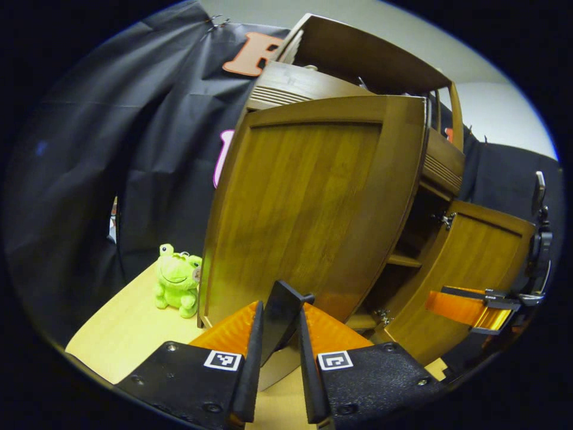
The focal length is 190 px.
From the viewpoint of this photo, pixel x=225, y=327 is 8 cm away.
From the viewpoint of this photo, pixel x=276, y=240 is 15 cm away.
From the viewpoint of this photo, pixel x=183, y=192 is 59 cm away.
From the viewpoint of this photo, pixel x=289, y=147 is 15 cm away.
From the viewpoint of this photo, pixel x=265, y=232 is 16 cm away.
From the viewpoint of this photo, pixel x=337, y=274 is 11 cm away.
